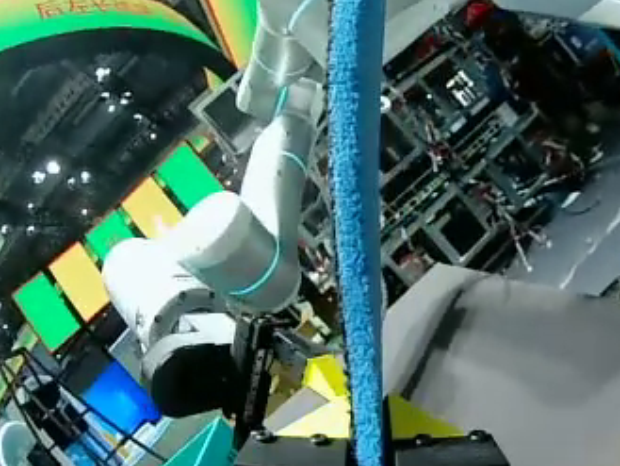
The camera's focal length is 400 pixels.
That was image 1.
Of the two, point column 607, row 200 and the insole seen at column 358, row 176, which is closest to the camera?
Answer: the insole seen at column 358, row 176
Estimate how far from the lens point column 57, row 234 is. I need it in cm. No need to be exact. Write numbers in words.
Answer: six hundred fourteen centimetres
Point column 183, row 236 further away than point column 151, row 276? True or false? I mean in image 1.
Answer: true
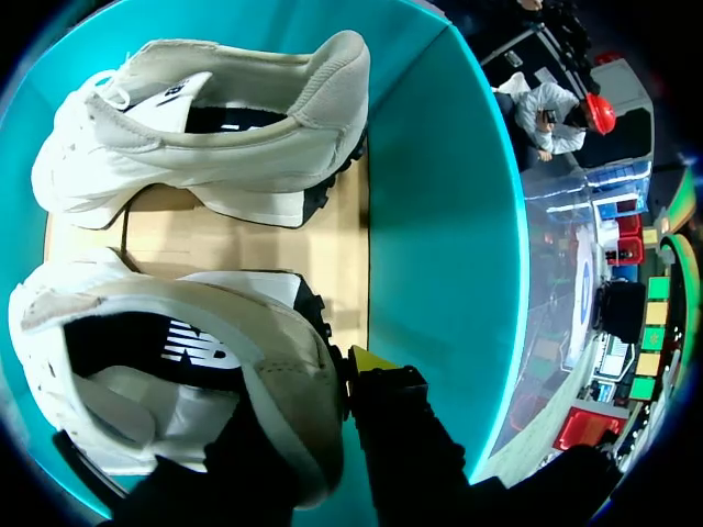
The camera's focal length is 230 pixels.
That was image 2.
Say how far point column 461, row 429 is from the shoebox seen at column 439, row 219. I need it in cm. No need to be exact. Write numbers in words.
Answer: eleven centimetres
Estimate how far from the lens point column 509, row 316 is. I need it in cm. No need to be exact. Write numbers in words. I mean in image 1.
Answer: fifty-three centimetres
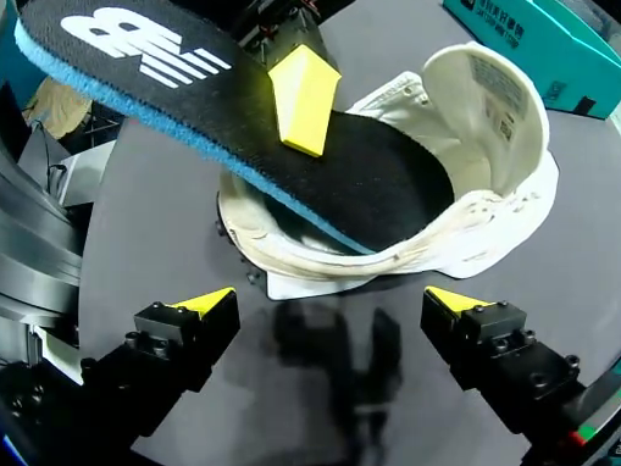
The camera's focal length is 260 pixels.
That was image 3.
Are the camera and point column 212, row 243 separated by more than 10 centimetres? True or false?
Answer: true
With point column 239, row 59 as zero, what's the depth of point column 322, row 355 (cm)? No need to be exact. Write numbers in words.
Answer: ten centimetres
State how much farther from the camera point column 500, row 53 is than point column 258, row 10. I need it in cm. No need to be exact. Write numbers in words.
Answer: fifteen centimetres
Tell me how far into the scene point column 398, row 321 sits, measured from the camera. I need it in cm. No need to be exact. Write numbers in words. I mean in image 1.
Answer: ninety centimetres
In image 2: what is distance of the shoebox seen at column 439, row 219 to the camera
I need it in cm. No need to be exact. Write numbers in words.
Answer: eleven centimetres
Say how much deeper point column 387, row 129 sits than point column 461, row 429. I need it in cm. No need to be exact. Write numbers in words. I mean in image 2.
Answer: eight centimetres
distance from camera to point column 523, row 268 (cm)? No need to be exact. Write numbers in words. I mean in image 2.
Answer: seven centimetres
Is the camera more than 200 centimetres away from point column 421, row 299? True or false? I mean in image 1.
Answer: false
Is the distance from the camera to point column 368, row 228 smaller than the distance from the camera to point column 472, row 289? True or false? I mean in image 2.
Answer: false
